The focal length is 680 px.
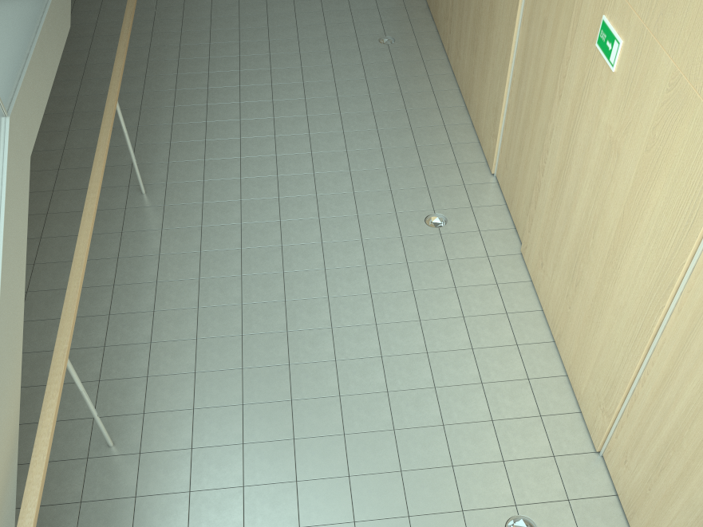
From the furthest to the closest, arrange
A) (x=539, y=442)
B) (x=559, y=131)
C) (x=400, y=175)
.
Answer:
(x=400, y=175)
(x=559, y=131)
(x=539, y=442)

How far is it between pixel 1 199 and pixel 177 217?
2443mm

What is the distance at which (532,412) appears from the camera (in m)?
4.33

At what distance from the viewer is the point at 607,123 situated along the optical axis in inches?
157

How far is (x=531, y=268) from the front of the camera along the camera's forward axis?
5.32 m

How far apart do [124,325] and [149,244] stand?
3.02 feet

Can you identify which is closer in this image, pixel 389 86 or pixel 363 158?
pixel 363 158

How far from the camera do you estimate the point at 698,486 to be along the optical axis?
2.97 metres

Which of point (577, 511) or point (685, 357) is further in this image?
point (577, 511)

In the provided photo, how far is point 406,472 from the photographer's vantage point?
13.1ft

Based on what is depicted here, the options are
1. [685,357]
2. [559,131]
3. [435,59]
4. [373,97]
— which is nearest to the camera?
[685,357]

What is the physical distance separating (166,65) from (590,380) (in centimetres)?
583

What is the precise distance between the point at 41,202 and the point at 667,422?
528 cm

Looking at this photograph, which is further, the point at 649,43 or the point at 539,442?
the point at 539,442

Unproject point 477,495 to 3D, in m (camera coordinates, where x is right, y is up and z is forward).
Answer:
(0.76, -1.36, 3.85)

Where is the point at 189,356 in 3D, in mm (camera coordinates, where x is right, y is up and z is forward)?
(-1135, -644, 4778)

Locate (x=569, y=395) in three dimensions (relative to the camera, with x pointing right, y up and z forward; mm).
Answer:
(1456, -854, 4436)

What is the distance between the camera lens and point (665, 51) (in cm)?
339

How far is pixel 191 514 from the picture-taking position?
12.4ft

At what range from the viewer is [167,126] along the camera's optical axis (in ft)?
23.3

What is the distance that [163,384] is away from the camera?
15.0 ft

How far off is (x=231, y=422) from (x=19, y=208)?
5.47ft

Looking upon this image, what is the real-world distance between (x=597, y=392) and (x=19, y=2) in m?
4.00
